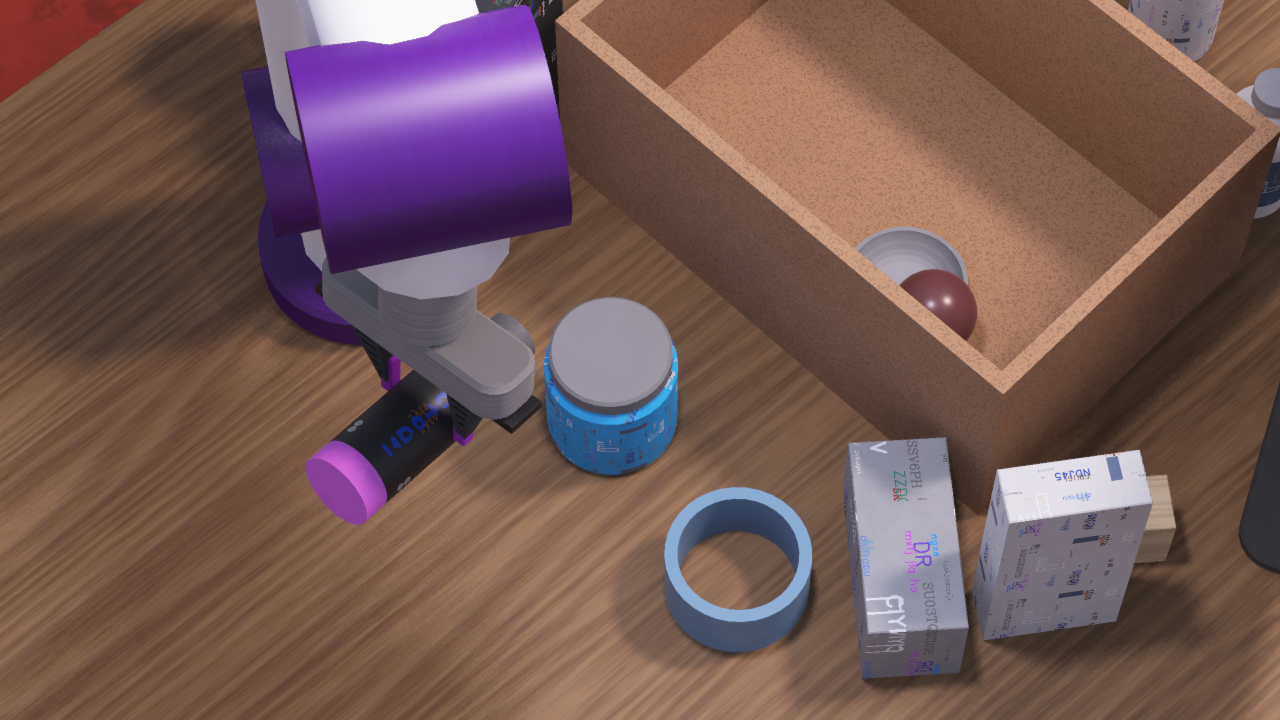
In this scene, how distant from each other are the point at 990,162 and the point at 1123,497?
1.241 ft

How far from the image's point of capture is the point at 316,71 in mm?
1497

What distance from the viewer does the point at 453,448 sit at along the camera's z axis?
2118 mm

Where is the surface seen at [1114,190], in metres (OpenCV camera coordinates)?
(0.320, -0.114, 2.204)

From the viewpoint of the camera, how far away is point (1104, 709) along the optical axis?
6.666ft

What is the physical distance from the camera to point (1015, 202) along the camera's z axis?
220.0cm

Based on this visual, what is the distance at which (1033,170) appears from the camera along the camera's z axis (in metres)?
2.211

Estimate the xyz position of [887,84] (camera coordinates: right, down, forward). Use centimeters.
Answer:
(17.0, -18.9, 224.4)

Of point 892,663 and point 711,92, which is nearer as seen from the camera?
point 892,663

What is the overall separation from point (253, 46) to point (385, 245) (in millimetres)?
787

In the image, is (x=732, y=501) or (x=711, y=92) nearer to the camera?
(x=732, y=501)

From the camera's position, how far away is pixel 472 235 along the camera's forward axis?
1.523 m

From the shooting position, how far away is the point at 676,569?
6.644ft

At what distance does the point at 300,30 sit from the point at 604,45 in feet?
0.822

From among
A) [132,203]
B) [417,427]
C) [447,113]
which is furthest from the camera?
[132,203]

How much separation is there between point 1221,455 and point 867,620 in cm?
28.9

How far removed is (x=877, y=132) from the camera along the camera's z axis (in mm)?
2226
